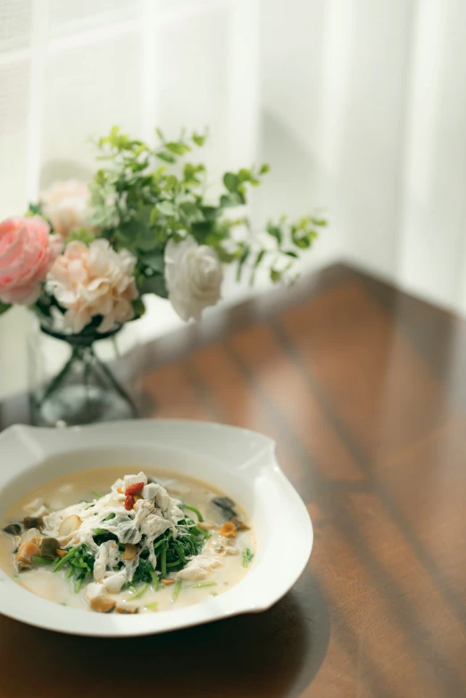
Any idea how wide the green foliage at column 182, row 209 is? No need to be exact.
I'd estimate 0.2 metres.

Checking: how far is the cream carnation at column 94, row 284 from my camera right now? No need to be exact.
Close to 1.2 metres.

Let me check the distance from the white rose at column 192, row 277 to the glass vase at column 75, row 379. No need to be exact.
Approximately 0.2 metres.

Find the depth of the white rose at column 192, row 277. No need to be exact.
1.3 metres.

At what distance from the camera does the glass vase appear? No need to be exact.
Its depth is about 1.4 metres.

